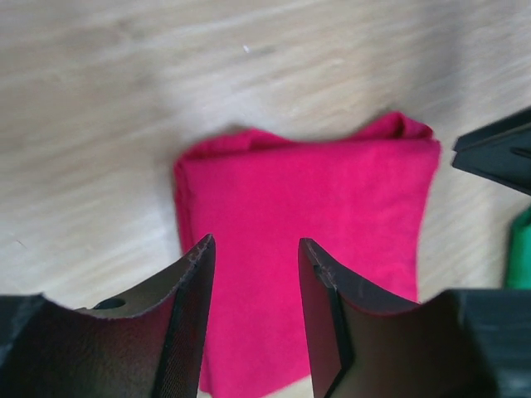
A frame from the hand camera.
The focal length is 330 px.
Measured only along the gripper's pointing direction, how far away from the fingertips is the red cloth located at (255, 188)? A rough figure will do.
6 centimeters
